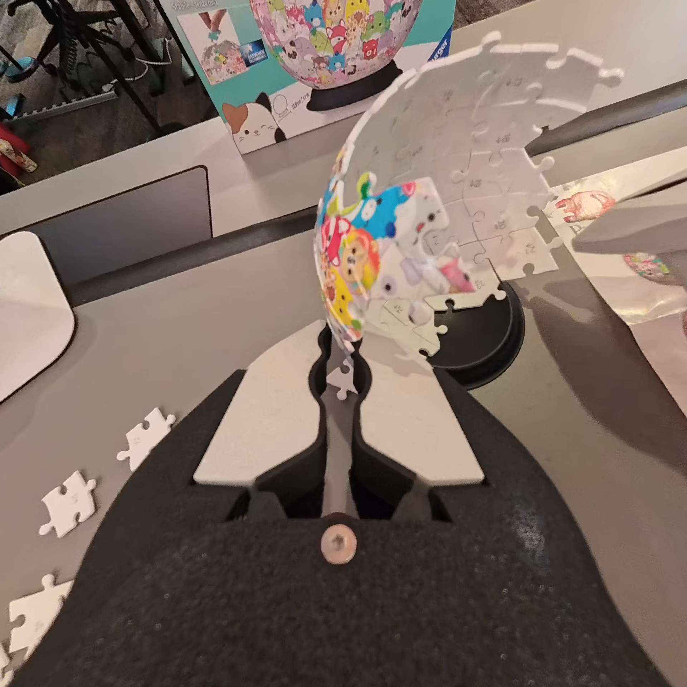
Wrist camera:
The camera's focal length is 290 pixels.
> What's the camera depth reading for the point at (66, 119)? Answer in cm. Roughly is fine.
173
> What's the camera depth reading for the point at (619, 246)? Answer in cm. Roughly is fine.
12
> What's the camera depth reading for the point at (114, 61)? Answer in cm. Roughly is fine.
182
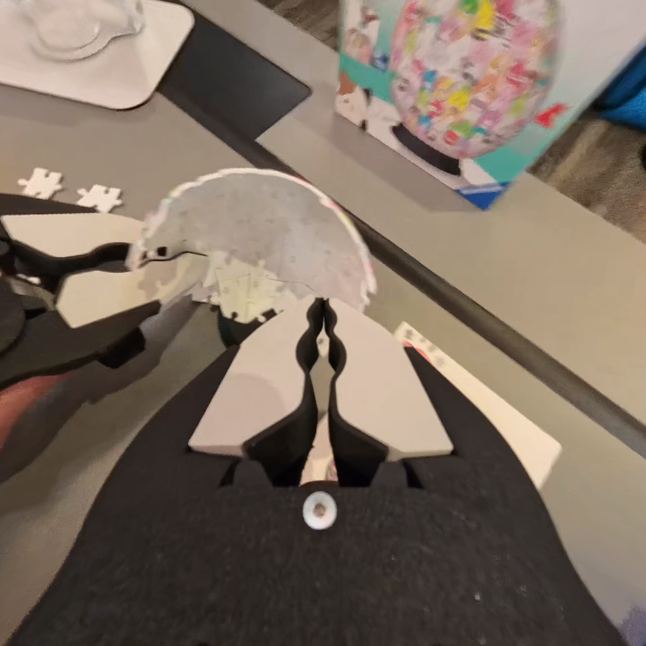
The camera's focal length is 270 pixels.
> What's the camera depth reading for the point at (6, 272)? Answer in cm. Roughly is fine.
13
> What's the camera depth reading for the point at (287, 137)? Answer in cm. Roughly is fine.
28
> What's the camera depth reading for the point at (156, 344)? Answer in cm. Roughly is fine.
22
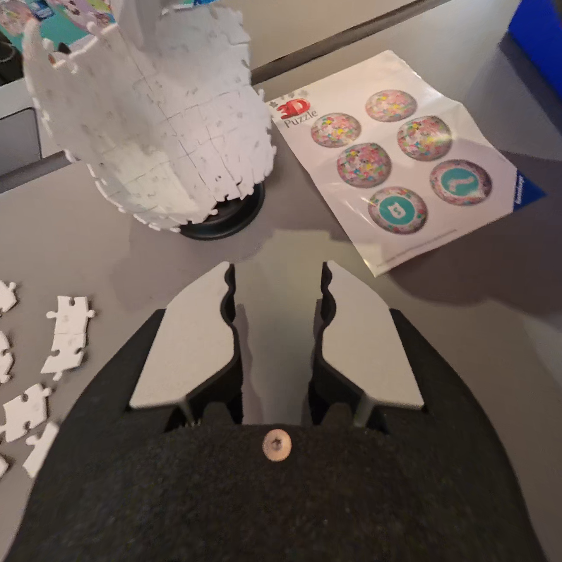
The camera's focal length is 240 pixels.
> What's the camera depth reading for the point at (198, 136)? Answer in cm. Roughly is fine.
20
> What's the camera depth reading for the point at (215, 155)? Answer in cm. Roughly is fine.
20
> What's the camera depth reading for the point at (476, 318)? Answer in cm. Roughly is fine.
16
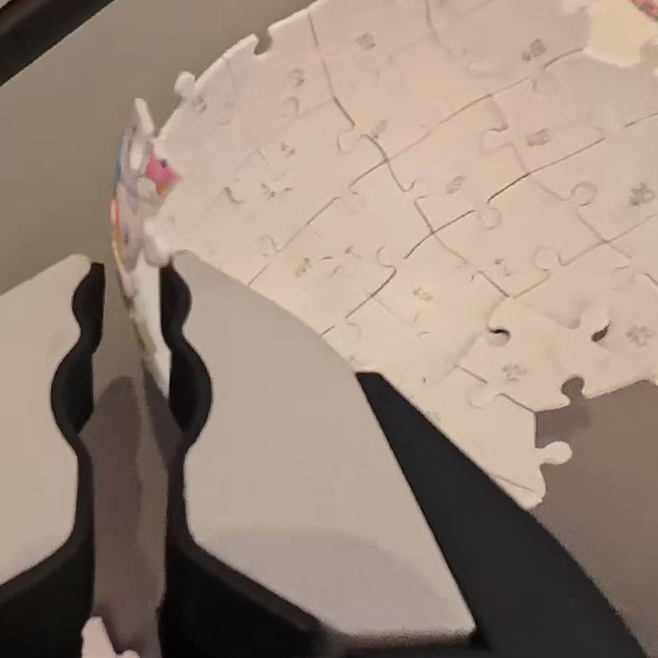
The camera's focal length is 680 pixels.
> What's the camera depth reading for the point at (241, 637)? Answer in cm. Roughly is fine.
7
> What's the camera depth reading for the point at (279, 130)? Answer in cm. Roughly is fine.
17
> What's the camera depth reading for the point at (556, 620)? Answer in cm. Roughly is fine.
7
